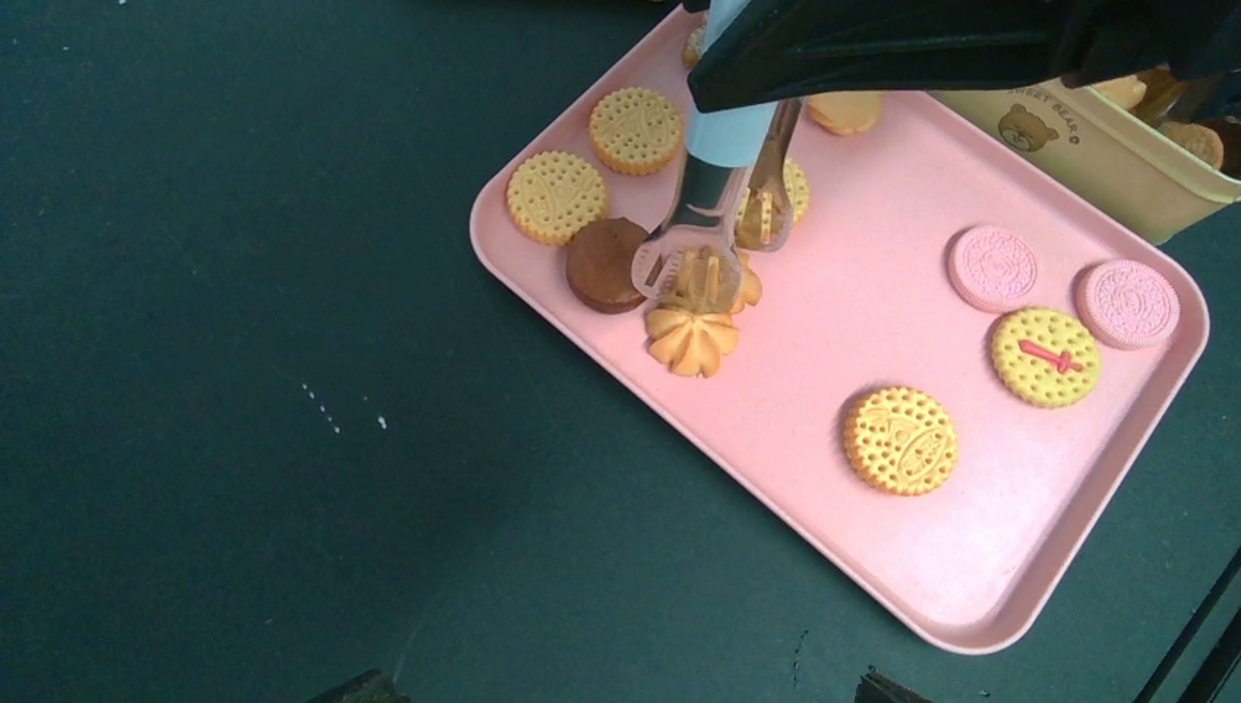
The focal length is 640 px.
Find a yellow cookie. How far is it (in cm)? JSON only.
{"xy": [1045, 350], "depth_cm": 29.2}
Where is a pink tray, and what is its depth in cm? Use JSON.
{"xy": [959, 555], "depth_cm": 27.2}
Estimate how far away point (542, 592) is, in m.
0.268
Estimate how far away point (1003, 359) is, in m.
0.291
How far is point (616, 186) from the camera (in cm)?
32.0
